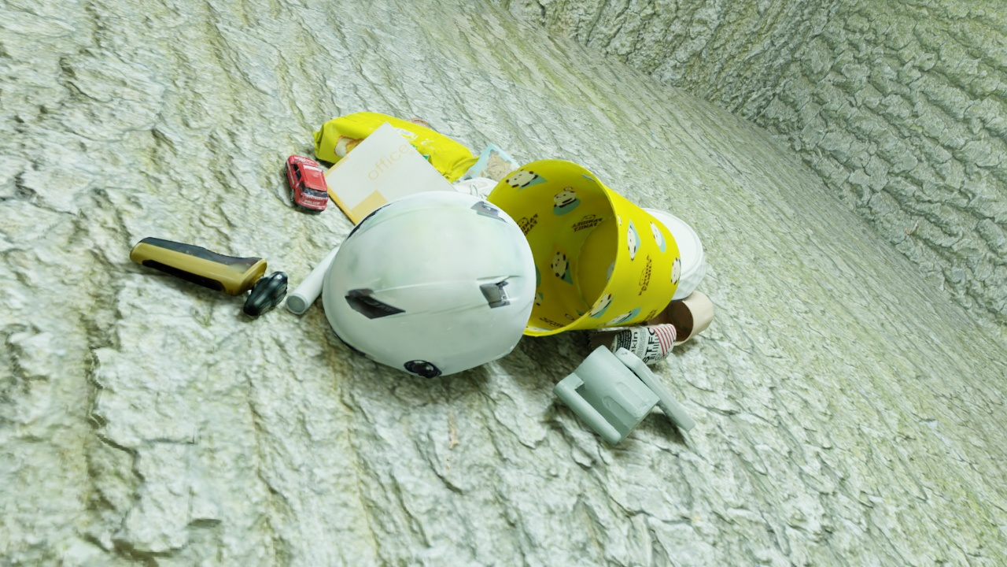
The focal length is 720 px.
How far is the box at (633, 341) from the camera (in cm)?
111.0
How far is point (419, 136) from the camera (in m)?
1.16
